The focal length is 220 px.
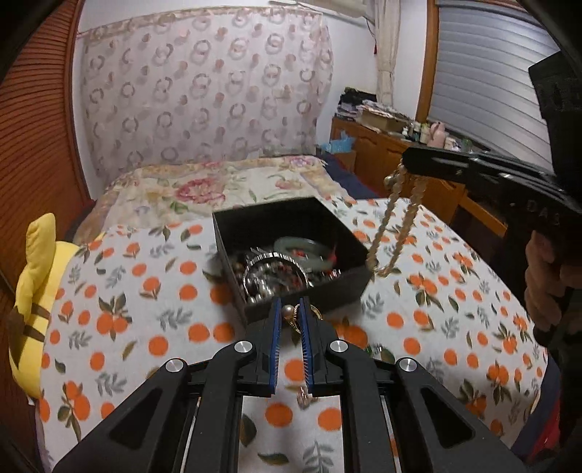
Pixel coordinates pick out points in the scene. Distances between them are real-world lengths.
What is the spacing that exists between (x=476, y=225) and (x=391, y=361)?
66.16 inches

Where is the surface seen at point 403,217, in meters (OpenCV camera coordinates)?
(0.217, -0.058, 0.389)

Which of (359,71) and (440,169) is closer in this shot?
(440,169)

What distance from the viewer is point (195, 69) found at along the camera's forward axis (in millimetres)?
1285

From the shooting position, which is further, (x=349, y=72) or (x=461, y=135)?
(x=349, y=72)

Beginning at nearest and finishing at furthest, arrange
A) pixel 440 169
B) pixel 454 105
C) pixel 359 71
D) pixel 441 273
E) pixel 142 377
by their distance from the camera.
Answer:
1. pixel 440 169
2. pixel 142 377
3. pixel 441 273
4. pixel 454 105
5. pixel 359 71

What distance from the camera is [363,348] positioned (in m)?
0.188

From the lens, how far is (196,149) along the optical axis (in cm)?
175.8

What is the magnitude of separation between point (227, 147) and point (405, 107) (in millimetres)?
1727

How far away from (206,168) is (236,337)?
4.052ft

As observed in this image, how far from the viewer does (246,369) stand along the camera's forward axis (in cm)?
7.1

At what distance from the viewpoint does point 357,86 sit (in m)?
1.842

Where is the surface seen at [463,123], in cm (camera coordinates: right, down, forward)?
(138.3, -99.2, 117.9)

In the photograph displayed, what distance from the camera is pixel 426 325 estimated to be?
0.209 m

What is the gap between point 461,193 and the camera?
1.034 m

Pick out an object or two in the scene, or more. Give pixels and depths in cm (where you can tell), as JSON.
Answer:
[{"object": "black open box", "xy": [349, 242], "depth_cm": 23.2}, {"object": "pearl", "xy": [289, 310]}, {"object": "floral quilt", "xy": [218, 189], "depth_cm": 101.0}, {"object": "beige bead necklace", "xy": [394, 218]}, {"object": "pale green bangle", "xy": [301, 245]}, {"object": "cluttered wooden dresser", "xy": [382, 145], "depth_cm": 154.6}]

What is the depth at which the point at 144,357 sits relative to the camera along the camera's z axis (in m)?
0.152

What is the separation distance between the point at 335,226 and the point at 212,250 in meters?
0.152
